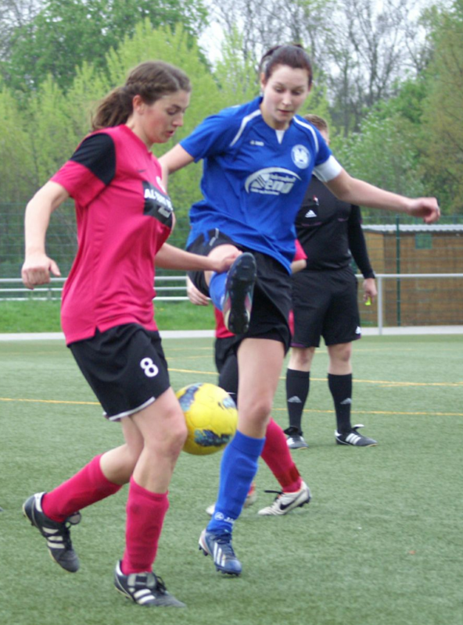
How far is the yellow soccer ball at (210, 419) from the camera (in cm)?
726.6
